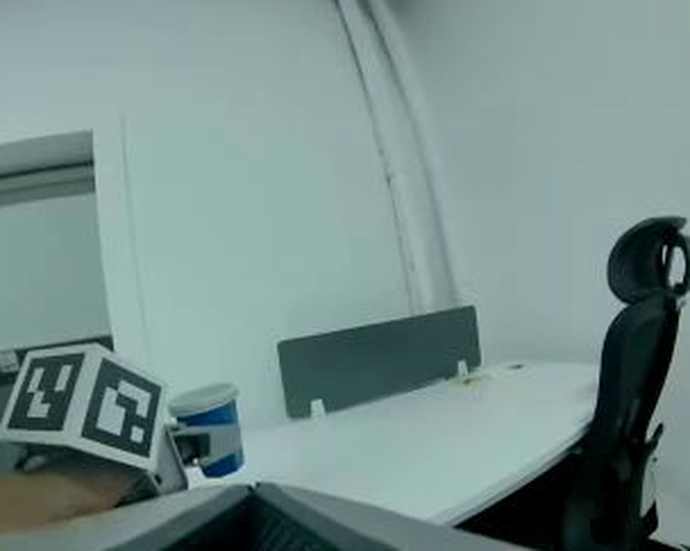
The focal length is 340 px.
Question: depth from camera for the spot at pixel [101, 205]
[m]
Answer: approx. 0.870 metres

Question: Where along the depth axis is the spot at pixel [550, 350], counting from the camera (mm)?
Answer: approx. 1235 millimetres

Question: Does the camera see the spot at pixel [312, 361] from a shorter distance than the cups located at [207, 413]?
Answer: no

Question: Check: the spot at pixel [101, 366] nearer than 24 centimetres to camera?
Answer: yes

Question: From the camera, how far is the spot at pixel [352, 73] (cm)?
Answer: approx. 147.5 centimetres

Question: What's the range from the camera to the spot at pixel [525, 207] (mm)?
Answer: approx. 1287 millimetres

